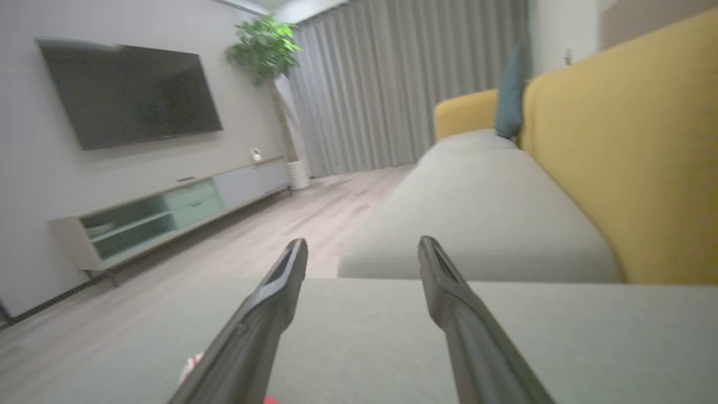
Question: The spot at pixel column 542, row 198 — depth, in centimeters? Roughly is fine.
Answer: 67 centimeters

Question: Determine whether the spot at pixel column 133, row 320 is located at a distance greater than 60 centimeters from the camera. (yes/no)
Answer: yes

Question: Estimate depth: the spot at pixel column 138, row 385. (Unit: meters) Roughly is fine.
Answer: 0.33 meters

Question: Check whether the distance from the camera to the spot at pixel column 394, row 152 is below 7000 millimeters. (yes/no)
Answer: yes

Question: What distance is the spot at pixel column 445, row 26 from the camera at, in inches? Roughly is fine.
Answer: 120 inches

